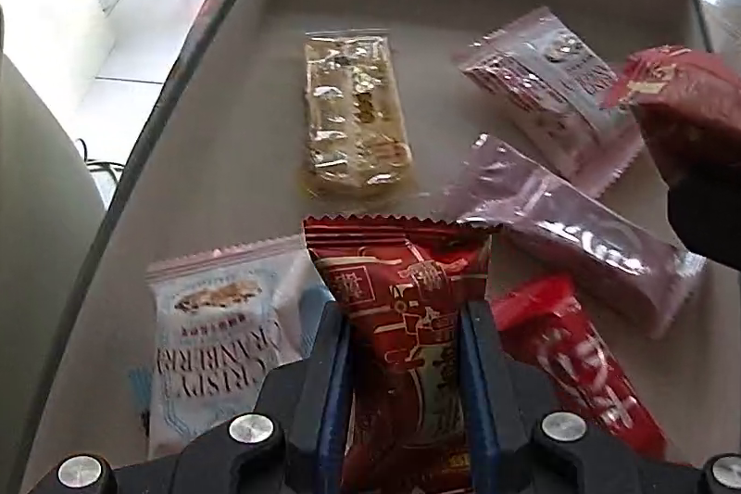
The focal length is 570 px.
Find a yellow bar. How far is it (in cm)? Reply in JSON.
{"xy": [354, 116], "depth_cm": 21.0}
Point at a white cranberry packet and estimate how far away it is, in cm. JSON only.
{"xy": [210, 334], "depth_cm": 14.3}
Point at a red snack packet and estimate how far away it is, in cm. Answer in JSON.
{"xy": [405, 334], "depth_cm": 10.6}
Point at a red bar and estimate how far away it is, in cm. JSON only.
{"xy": [590, 375], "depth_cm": 14.9}
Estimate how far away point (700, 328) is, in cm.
17.7
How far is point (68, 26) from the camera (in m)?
0.875
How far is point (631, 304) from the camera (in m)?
0.177
